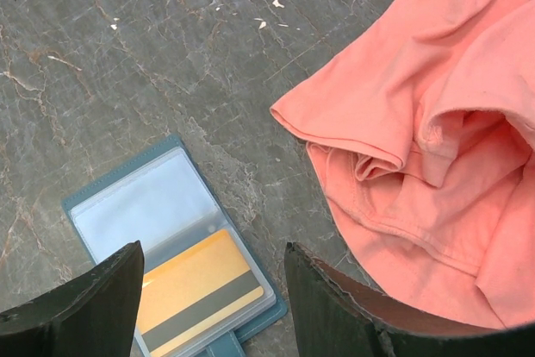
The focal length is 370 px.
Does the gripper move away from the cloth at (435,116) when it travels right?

Nope

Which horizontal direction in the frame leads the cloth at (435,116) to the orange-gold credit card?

Left

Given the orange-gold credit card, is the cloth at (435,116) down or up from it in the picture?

Up

